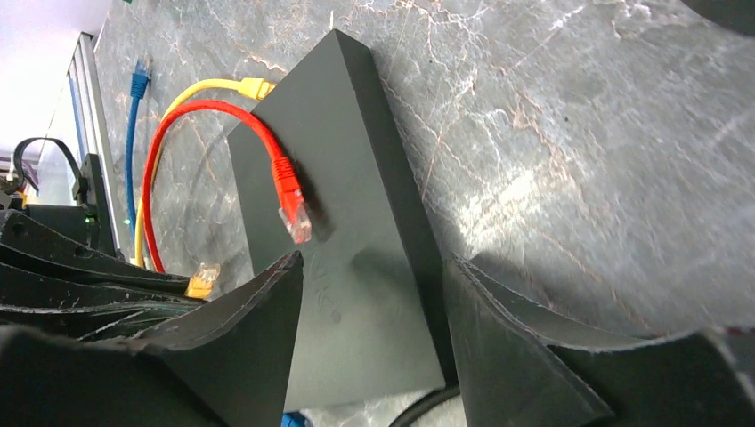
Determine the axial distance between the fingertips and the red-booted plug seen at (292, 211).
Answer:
2.8 centimeters
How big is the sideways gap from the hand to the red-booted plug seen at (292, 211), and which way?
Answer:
Left by 3.6 centimeters
